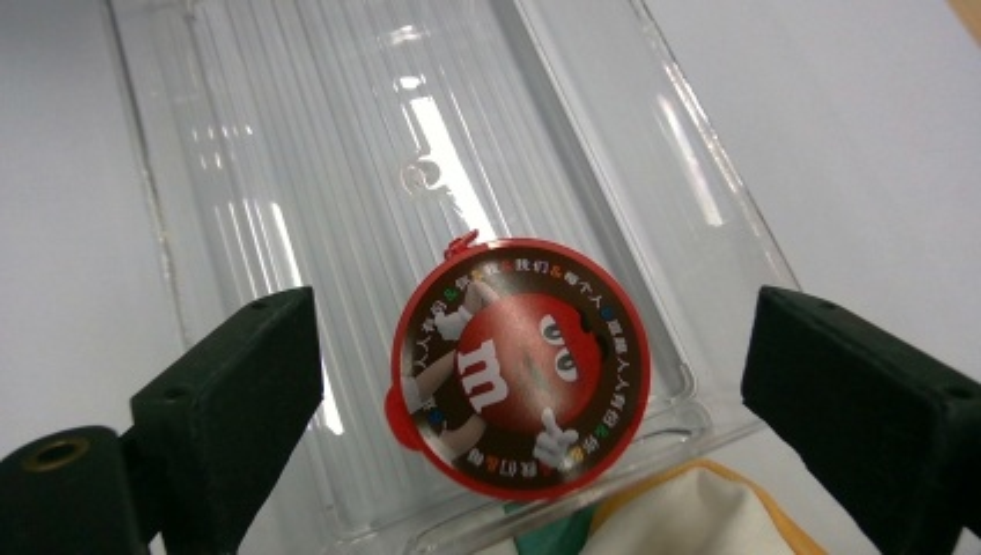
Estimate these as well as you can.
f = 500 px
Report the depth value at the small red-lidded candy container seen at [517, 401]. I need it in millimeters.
119mm
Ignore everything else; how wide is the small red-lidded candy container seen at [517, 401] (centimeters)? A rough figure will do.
6cm
